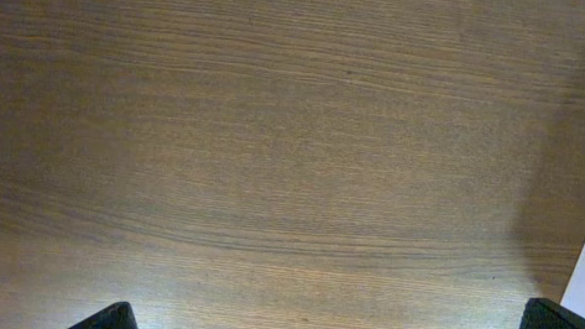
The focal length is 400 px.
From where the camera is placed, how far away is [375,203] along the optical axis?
0.38 m

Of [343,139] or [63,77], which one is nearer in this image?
[343,139]

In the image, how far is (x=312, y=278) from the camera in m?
0.39

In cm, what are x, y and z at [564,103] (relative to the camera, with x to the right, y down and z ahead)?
(25.4, -5.8, 35.0)

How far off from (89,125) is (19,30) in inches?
4.21

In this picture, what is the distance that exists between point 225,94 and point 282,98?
0.05 m

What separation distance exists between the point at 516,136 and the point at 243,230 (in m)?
0.27

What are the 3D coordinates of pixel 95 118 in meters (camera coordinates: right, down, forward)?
(-0.184, -0.043, 0.401)

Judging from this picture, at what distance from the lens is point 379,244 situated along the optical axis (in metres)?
0.38

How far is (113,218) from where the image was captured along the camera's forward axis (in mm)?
405

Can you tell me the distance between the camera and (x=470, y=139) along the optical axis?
36.2cm

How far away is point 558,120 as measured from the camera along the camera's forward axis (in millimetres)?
351

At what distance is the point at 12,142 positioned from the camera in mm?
412

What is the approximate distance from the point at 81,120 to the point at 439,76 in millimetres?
339

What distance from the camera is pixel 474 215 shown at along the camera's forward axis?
14.37 inches

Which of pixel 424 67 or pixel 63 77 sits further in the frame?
pixel 63 77

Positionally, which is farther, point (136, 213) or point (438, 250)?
point (136, 213)

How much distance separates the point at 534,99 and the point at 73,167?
0.44 metres

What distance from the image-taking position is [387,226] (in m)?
0.38

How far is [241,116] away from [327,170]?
0.09m

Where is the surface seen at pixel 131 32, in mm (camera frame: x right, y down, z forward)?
(-147, -121, 392)
